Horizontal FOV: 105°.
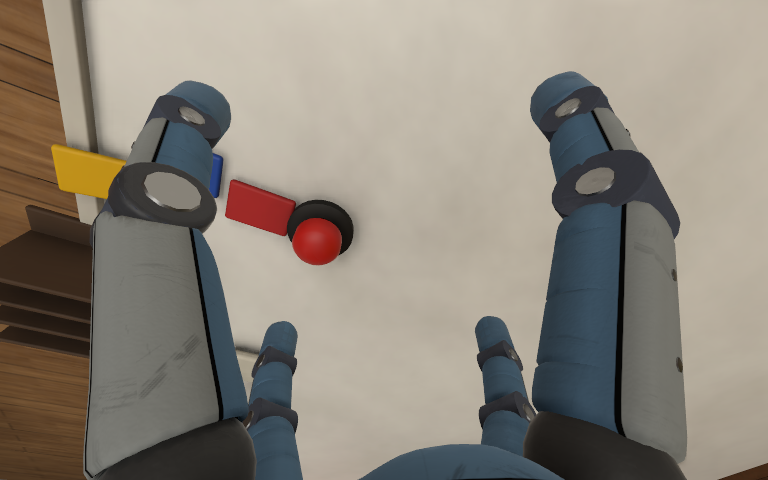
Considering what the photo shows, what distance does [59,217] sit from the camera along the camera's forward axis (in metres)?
0.322

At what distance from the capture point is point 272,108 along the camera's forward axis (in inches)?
10.72

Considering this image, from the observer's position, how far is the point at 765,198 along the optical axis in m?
0.333

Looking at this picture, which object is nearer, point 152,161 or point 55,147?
point 152,161

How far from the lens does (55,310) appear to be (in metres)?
0.312

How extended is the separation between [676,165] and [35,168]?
202.6 centimetres

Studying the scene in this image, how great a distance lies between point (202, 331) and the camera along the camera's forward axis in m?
0.047

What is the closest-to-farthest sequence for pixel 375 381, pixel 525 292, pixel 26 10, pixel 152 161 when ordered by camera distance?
pixel 152 161, pixel 525 292, pixel 375 381, pixel 26 10

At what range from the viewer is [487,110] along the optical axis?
276mm

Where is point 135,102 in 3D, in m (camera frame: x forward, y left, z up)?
(0.268, 0.226, 0.125)

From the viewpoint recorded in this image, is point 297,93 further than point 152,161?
Yes

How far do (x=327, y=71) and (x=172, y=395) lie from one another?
0.274 m

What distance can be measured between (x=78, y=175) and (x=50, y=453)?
14.785ft

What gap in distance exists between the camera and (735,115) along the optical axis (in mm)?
282

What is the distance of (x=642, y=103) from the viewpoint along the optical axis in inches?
10.80

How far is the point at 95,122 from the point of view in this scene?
277 mm

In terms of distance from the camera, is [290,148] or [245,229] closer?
[290,148]

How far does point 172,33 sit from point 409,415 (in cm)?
69.3

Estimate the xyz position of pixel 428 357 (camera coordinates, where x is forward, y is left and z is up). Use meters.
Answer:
(0.499, -0.076, -0.199)

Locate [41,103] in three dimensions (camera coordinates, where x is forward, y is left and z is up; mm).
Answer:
(1103, 1284, 512)

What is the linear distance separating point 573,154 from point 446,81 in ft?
0.745

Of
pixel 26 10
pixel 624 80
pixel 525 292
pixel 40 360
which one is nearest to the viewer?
pixel 624 80

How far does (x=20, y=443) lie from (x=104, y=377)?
471.4cm
